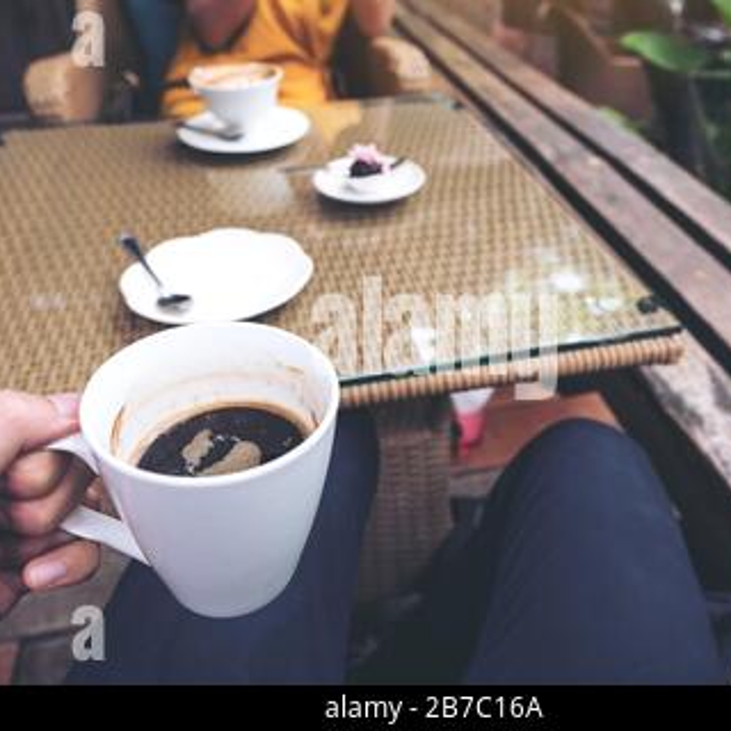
In this image, the depth of the white dessert plate at [375, 193] is roughly 0.930 metres.
The camera's distance to pixel [53, 199] is greater than its distance to the teaspoon on saucer at [156, 279] by 0.190 metres.
From the viewpoint of this photo, the white ceramic saucer at [220, 275] is 0.803 metres away.
Looking through the camera, pixel [537, 547] is about 0.783 metres away.
Looking through the camera, pixel [563, 588] is about 0.749 metres away.
Pixel [167, 375] lies at roughly 0.601 metres from the camera.
The straight-line distance between the white ceramic saucer at [220, 275] and the teaspoon on saucer at [156, 279] is 0.054 metres.
The Euclidean distance from the white dessert plate at [375, 193] to pixel [167, 375] measures 0.388 metres.
